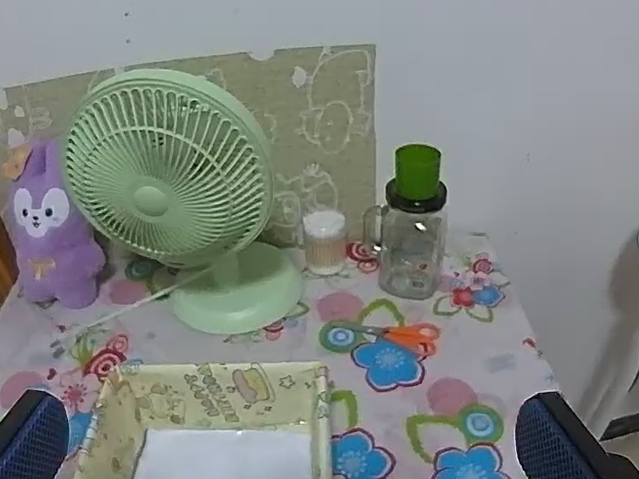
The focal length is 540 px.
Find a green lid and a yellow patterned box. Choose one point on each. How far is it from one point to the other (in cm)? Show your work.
Green lid: at (415, 162), depth ≈ 56.5 cm
Yellow patterned box: at (278, 394), depth ≈ 47.0 cm
Offset across the image ≈ 26.5 cm
Depth offset = 56.5 − 47.0 = 9.5 cm
Total distance = √(offset across the image² + depth offset²) = √(26.5² + 9.5²) = 28.2 cm
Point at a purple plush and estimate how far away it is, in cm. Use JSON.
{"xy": [60, 256], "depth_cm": 65.5}
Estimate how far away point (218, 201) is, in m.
0.484
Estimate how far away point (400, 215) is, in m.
0.601
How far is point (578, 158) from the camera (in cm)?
71.2
